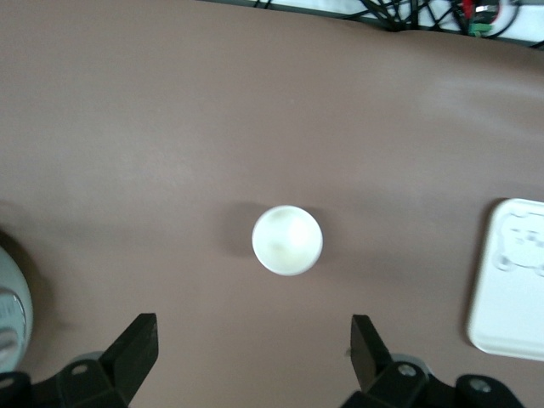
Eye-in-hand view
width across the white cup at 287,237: 80 mm
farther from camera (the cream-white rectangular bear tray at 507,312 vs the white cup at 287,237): the cream-white rectangular bear tray
